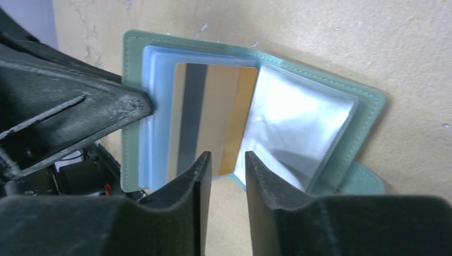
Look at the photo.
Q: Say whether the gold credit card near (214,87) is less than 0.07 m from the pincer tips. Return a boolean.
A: True
